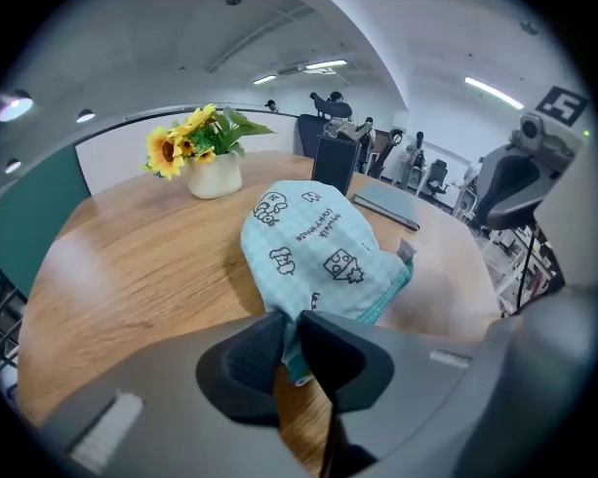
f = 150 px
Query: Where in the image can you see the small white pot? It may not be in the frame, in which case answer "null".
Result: <216, 175>
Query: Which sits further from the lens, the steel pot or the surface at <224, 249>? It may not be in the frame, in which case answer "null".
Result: null
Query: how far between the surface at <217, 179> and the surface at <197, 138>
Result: About 7.9 cm.
